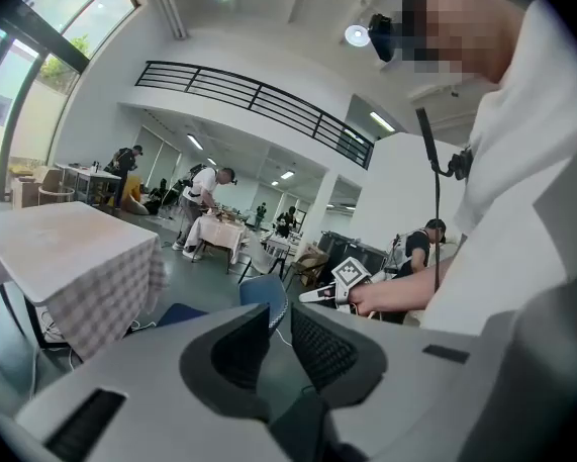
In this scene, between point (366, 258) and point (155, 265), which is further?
point (366, 258)

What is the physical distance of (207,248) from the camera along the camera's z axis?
265.4 centimetres

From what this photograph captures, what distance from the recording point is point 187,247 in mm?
1984

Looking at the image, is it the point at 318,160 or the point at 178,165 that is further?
the point at 178,165

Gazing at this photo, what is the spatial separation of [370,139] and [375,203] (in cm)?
225.6

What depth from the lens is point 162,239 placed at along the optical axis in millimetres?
2348

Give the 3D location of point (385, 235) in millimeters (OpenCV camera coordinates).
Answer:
(1739, 74, 2482)

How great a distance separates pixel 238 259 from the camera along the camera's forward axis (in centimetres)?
270.1

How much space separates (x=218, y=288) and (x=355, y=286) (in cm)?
170.9

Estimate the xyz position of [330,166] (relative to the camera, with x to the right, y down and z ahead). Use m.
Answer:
(0.938, -1.420, 3.141)

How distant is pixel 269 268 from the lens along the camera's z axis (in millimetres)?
1586

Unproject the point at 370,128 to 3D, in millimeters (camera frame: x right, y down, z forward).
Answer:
(2382, -2940, 3627)

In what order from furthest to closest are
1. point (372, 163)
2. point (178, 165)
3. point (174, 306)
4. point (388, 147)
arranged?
point (178, 165) > point (372, 163) > point (388, 147) > point (174, 306)

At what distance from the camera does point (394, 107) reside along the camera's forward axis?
9.599 feet

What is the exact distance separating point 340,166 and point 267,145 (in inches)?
70.98

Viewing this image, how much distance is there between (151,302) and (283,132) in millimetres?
3343

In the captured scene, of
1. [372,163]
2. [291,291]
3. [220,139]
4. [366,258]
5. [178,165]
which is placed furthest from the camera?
[178,165]

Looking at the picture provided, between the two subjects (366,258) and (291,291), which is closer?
(366,258)

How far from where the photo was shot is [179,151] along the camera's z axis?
4.424 meters

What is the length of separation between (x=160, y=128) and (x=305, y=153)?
16.549 ft

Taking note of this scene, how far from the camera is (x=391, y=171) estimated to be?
8.827 ft

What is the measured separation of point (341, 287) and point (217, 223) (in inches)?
74.52

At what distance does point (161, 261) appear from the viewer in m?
0.731
